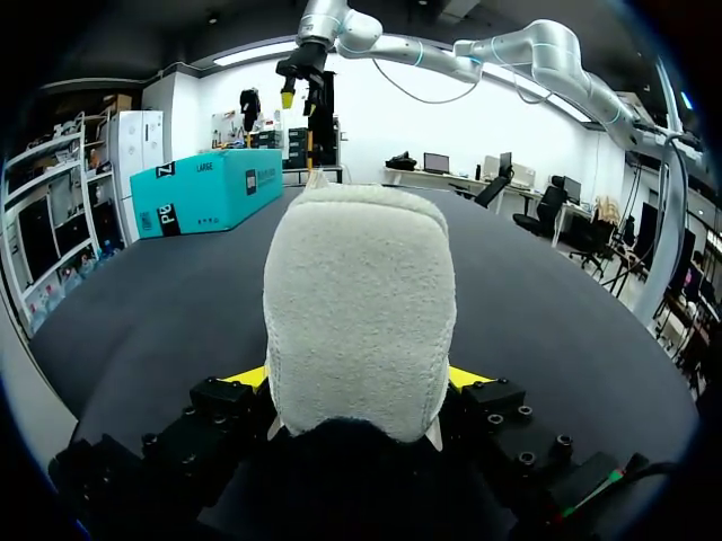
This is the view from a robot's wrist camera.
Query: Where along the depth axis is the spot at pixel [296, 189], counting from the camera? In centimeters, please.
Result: 82.6 cm
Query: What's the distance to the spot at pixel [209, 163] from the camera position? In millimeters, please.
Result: 332 mm
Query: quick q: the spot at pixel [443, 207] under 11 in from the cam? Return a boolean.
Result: false
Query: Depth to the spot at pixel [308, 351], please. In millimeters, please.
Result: 65 mm
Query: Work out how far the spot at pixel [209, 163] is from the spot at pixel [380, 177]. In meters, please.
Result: 2.893 m
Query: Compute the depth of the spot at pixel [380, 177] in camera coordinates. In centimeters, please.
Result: 294.9 cm
